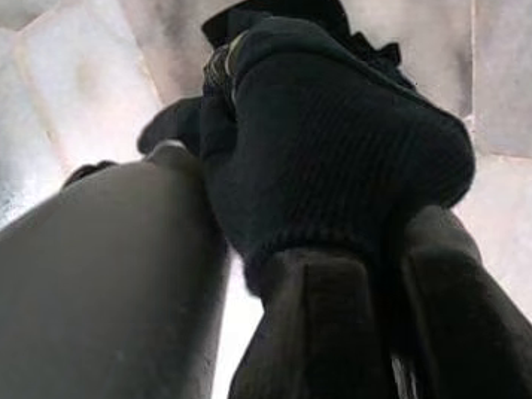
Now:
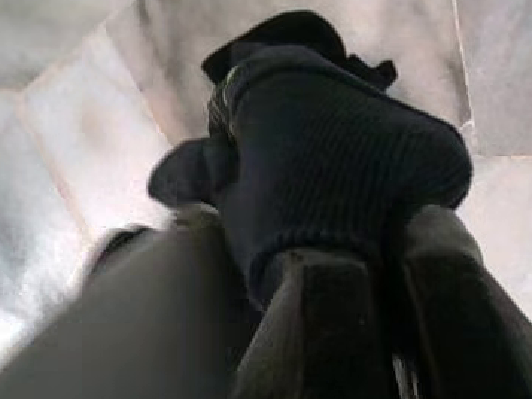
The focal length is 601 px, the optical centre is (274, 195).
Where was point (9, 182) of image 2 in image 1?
[0, 122]
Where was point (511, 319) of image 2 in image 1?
on the gripper
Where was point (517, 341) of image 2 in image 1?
on the gripper
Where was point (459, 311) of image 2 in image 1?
on the gripper
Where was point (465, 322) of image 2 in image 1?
on the gripper
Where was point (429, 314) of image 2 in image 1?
on the gripper
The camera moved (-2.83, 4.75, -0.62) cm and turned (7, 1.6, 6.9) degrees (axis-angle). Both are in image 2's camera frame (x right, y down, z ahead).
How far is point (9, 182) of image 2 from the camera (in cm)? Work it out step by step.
In image 1: (0, 122)
Lens distortion: small
With the camera's turn undone = (0, 122) rotated by (-7, -1.6, -6.9) degrees = (-22, 230)
Parallax in y = 230 - 182 = 48 px
Pixels from centre = 230 - 195 = 35 px
Depth = (focal length * move down - pixels from centre * move ahead) / parallax = (601 * 4.75 - 35 * (-0.62)) / 48 = (2854.75 - (-21.7)) / 48 = 2876.45 / 48 = 59.9 cm
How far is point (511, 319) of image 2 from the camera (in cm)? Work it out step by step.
In image 1: it moves with the camera, so can't triangulate
Depth ≈ 6.5 cm
